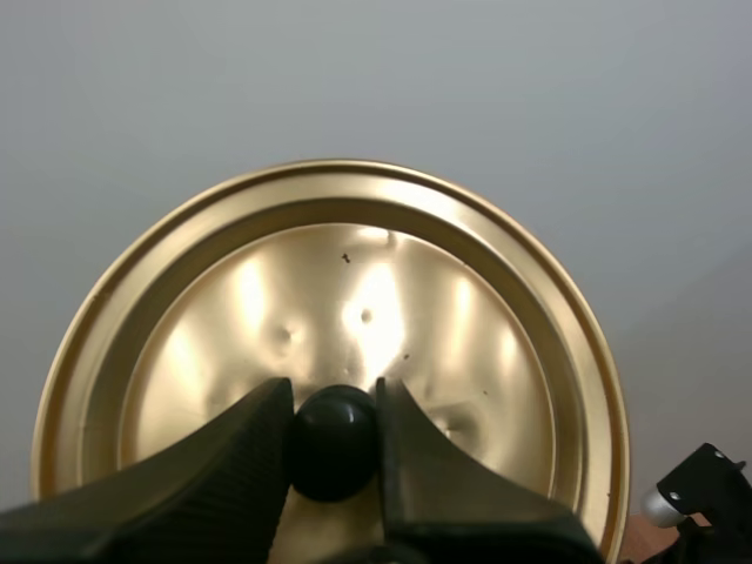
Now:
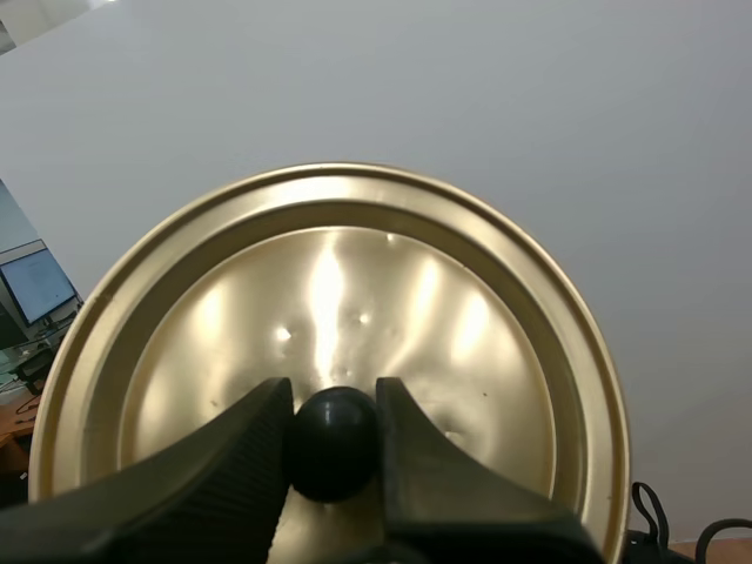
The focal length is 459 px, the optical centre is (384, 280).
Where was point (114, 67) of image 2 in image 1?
out of view
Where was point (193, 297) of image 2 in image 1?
moved
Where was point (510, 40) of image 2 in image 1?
[392, 21]
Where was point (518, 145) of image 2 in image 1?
[386, 139]
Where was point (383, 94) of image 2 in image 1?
[238, 46]
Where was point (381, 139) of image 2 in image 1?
[229, 100]
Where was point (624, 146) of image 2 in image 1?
[489, 162]
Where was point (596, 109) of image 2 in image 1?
[468, 118]
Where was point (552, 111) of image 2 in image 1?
[425, 110]
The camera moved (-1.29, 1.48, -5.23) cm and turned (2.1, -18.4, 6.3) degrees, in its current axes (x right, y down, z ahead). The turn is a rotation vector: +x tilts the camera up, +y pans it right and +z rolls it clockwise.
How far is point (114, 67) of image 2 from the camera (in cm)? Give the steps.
Match in image 1: out of view, so can't triangulate
Depth by eye ≈ 46.9 cm
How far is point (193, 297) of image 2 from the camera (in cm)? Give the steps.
Match in image 1: it moved, so can't triangulate
Depth by eye ≈ 15.0 cm
